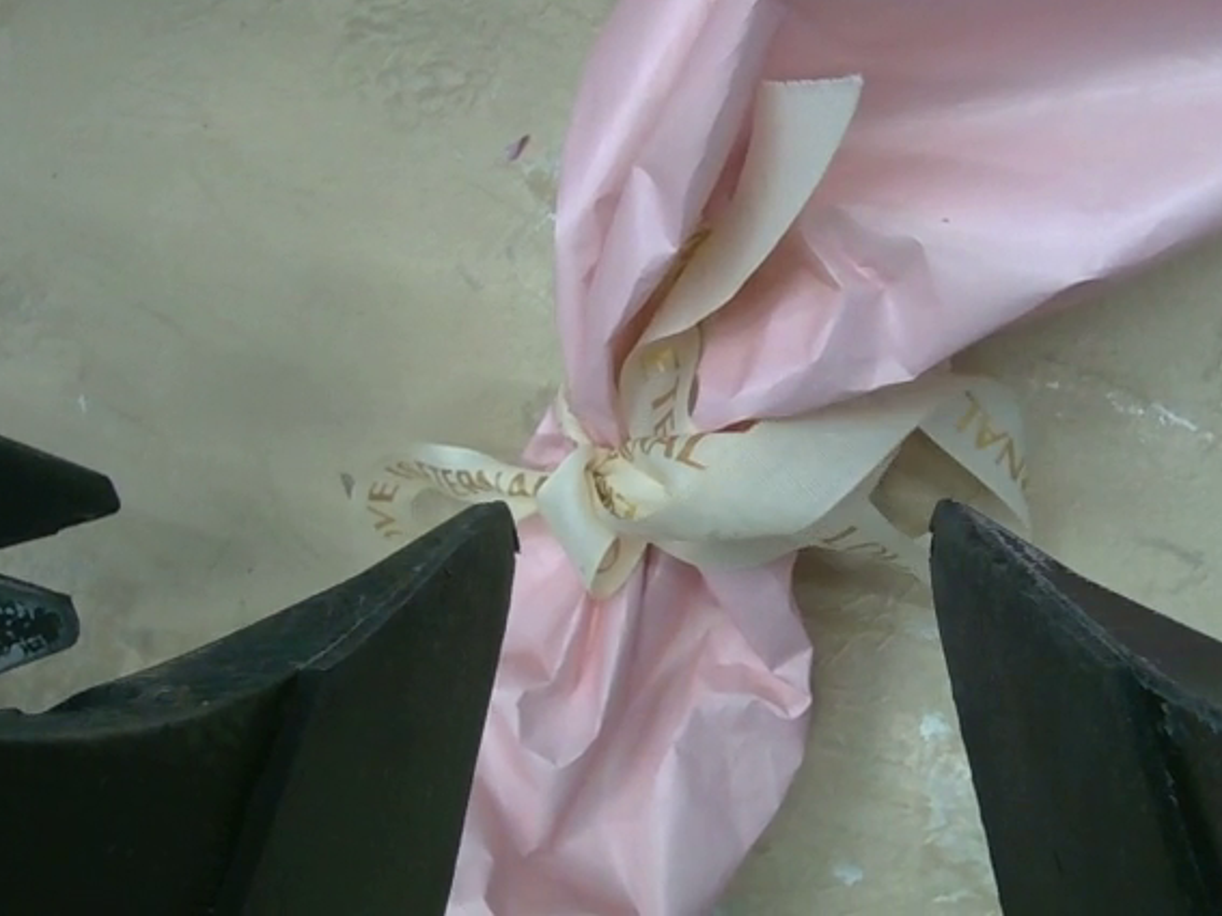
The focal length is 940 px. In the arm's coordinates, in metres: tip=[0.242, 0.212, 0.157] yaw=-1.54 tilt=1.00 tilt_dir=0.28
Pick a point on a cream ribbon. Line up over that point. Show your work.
Cream ribbon: pixel (748, 494)
Going straight down, the gripper lands at: (858, 563)
Gap right in the picture ≈ -0.013 m
Gap up in the picture ≈ 0.015 m
Picture right, in the arm's axes = (cos(yaw), sin(yaw)) = (cos(-1.54), sin(-1.54)) = (0.031, -1.000)
Picture up, in the arm's axes = (-sin(yaw), cos(yaw)) = (1.000, 0.031)
Move = gap right · picture right + gap up · picture up = -0.013 · (0.031, -1.000) + 0.015 · (1.000, 0.031) = (0.015, 0.013) m
Goal = tip + move = (0.242, 0.212) + (0.015, 0.013) = (0.257, 0.225) m
Length of the move = √(0.015² + 0.013²) = 0.01985 m
Already lined up (within 0.02 m)? 0.01985 < 0.02, so yes
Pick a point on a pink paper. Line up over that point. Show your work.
Pink paper: pixel (1141, 52)
Going straight down, the gripper lands at: (858, 563)
Gap right in the picture ≈ 0.071 m
Gap up in the picture ≈ 0.098 m
Picture right, in the arm's axes = (cos(yaw), sin(yaw)) = (cos(-1.54), sin(-1.54)) = (0.031, -1.000)
Picture up, in the arm's axes = (-sin(yaw), cos(yaw)) = (1.000, 0.031)
Move = gap right · picture right + gap up · picture up = 0.071 · (0.031, -1.000) + 0.098 · (1.000, 0.031) = (0.100, -0.068) m
Goal = tip + move = (0.242, 0.212) + (0.100, -0.068) = (0.342, 0.144) m
Length of the move = √(0.100² + (-0.068)²) = 0.121 m
Already lined up (within 0.02 m)? 0.121 ≥ 0.02, so no
